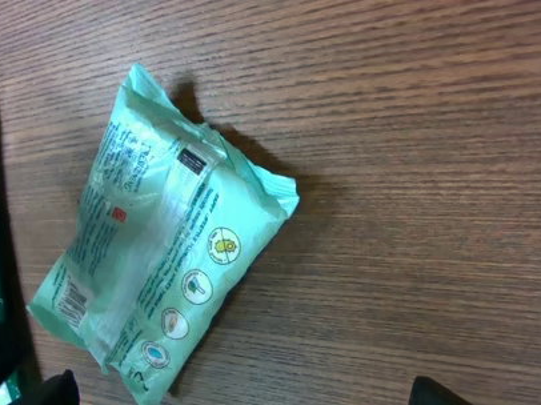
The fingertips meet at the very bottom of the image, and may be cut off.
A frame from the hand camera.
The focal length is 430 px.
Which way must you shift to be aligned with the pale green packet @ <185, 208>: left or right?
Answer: Left
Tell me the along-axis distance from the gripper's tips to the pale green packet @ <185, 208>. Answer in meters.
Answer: About 0.069 metres
